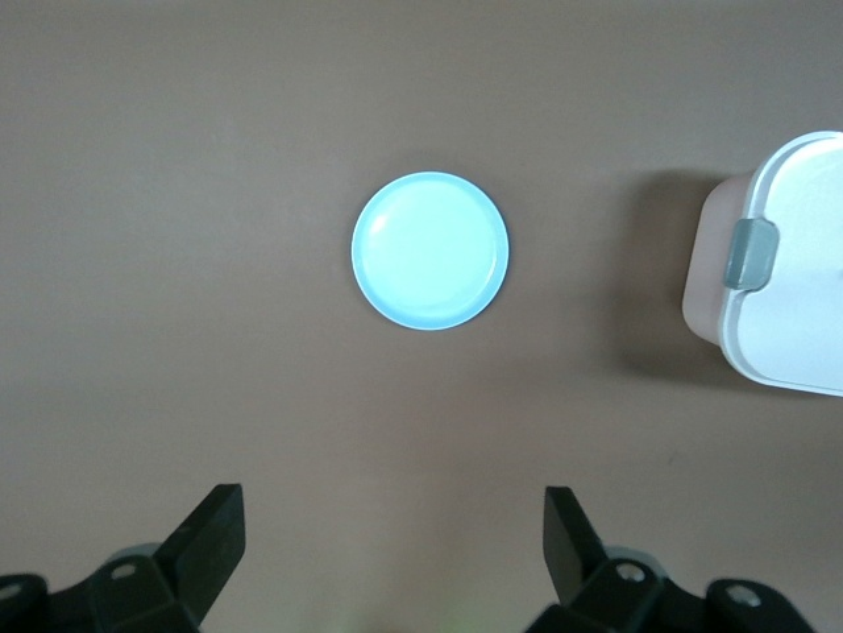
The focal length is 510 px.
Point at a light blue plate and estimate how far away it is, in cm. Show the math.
Position in the image: (428, 243)
Opposite edges: (430, 172), (430, 329)
Span in the image = 329 - 172 = 157 px
Actual span ≈ 18.6 cm
Depth = focal length × actual span / span in the image = 510 × 18.6 / 157 = 60.4 cm
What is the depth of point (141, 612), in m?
0.088
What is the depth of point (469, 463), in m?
0.667
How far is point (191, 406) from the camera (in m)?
0.658
